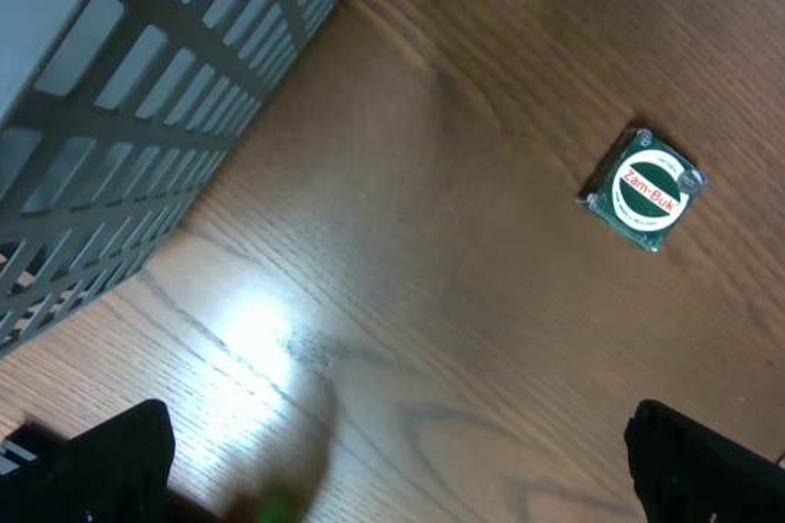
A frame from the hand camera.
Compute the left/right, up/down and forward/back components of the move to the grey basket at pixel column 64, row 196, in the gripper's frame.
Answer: left 4.2 inches / up 1.0 inches / forward 2.9 inches
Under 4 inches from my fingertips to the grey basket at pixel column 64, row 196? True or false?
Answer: false
